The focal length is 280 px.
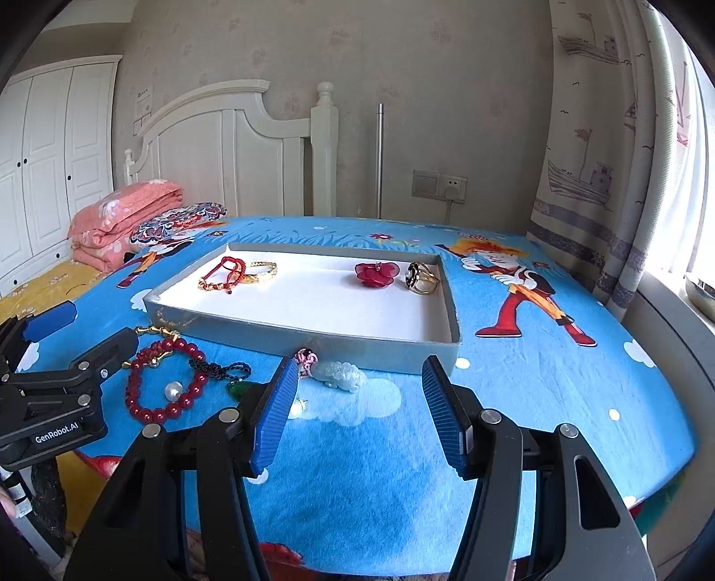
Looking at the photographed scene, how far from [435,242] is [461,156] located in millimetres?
469

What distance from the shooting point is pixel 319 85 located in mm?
702

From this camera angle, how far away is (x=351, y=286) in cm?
30.3

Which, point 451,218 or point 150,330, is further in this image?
point 451,218

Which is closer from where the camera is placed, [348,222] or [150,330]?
[150,330]

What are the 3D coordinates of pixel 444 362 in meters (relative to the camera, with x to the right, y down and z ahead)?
(0.058, 0.046, 0.180)

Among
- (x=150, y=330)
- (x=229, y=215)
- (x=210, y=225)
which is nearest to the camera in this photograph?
(x=150, y=330)

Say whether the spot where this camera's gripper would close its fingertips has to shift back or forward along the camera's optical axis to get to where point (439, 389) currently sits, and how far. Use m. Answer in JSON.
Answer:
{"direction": "back", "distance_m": 0.038}

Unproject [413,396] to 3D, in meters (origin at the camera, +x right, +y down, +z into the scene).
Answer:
(0.036, 0.067, 0.175)

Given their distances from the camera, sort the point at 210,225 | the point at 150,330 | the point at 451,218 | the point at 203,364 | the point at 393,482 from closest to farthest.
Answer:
1. the point at 393,482
2. the point at 203,364
3. the point at 150,330
4. the point at 210,225
5. the point at 451,218

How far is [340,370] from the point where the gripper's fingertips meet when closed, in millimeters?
45

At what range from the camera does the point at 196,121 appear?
0.891 meters

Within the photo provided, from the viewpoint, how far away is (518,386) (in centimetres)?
17.6

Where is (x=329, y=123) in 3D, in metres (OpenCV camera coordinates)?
(-0.097, -0.548, 0.751)

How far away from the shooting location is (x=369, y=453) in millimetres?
137

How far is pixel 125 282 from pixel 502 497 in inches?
19.15

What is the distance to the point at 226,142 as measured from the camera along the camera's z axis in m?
0.904

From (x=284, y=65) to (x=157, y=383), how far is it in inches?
43.17

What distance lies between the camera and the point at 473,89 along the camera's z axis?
2.027ft

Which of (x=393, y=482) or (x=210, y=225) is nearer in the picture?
(x=393, y=482)

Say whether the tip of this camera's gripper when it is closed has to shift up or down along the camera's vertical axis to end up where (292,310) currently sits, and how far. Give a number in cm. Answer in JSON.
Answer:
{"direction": "up", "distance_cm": 2.2}

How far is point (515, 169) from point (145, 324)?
3.119ft

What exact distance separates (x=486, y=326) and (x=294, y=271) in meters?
0.230

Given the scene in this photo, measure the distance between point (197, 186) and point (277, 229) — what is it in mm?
889

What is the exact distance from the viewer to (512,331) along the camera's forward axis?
0.778 feet

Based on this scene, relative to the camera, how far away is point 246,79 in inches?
31.21

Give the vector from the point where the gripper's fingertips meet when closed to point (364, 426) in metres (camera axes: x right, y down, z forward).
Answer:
(0.002, 0.042, 0.024)
